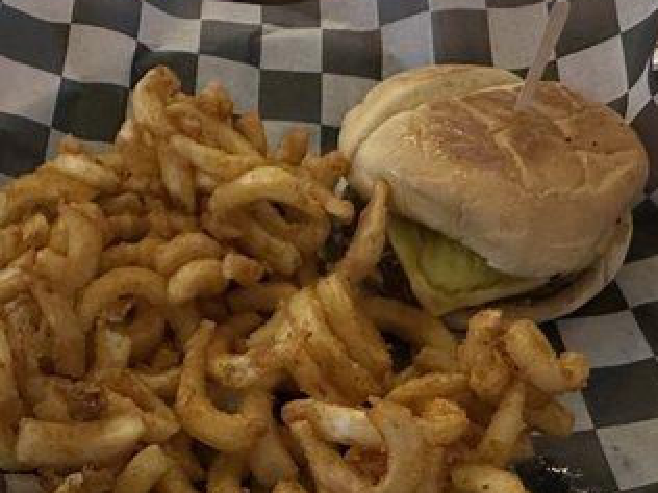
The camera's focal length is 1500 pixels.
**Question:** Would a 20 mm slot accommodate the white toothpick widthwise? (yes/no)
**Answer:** Yes

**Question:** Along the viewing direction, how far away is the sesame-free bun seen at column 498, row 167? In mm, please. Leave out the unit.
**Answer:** 563

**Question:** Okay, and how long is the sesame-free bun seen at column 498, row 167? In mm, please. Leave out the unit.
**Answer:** 113

